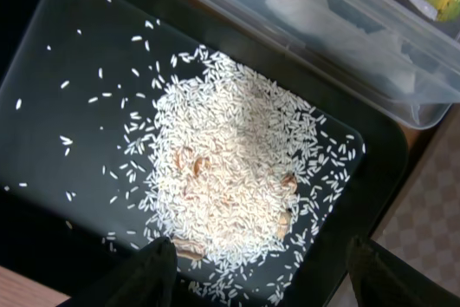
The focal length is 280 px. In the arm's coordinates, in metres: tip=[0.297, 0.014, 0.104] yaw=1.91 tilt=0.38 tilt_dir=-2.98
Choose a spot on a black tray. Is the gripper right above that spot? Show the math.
Black tray: at (11, 165)
Going straight down, the gripper lands at: (247, 186)
Gap right in the image ≈ -0.165 m
Gap up in the image ≈ 0.015 m
Image right, in the arm's axes = (cos(yaw), sin(yaw)) = (cos(1.91), sin(1.91)) = (-0.333, 0.943)
Image up, in the arm's axes = (-sin(yaw), cos(yaw)) = (-0.943, -0.333)
Move = gap right × image right + gap up × image up = -0.165 × (-0.333, 0.943) + 0.015 × (-0.943, -0.333) = (0.041, -0.161) m
New position = tip + move = (0.297, 0.014) + (0.041, -0.161) = (0.338, -0.147) m
Length of the move = √(0.041² + (-0.161)²) = 0.166 m
Lined up (within 0.02 m)? 0.166 ≥ 0.02, so no
